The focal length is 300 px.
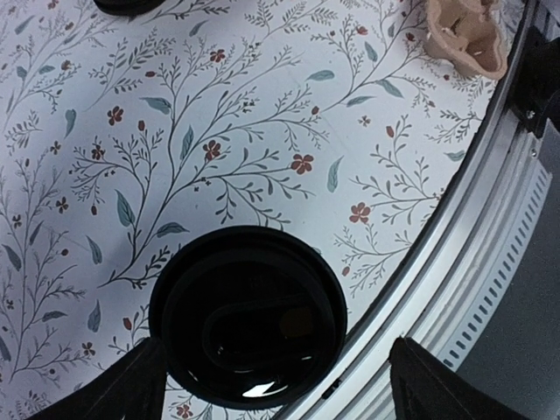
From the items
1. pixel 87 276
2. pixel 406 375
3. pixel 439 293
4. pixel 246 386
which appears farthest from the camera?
pixel 439 293

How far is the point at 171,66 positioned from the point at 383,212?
22.6 cm

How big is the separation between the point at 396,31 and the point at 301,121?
0.152 meters

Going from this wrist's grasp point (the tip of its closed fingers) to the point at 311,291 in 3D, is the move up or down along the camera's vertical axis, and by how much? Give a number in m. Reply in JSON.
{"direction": "up", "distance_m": 0.018}

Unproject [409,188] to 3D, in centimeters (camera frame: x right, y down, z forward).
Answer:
(11.7, -1.5, 24.7)

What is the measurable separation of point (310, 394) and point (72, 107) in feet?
1.121

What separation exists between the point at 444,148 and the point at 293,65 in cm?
16.3

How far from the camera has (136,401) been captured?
0.074 m

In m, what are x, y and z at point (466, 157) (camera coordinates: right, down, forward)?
(0.191, -0.048, 0.258)

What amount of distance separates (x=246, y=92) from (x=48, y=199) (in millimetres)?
205

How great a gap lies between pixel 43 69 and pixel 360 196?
0.341 meters

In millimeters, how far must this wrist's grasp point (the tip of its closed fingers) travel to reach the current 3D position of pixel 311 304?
27

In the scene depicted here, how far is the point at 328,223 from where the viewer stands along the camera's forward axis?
239mm

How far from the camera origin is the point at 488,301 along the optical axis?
24.9 cm

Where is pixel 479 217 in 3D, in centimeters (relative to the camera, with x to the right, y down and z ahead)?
(20.4, 1.2, 25.3)

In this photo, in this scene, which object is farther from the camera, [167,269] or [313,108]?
[313,108]

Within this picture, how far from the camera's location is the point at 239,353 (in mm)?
110

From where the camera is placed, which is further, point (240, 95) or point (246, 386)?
point (240, 95)

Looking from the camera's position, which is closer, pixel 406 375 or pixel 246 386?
pixel 406 375

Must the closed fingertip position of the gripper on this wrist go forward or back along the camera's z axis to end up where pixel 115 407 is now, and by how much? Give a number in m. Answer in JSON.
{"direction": "back", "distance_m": 0.036}

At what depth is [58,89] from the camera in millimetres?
223

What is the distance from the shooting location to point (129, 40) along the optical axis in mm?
232

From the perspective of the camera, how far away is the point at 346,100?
0.810ft

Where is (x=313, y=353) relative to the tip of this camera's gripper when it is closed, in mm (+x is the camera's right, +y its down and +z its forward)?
(14, 9, 18)

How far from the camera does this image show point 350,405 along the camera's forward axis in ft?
0.759

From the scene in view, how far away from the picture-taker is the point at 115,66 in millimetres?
230

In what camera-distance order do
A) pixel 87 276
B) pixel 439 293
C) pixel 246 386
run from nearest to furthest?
pixel 246 386 → pixel 87 276 → pixel 439 293
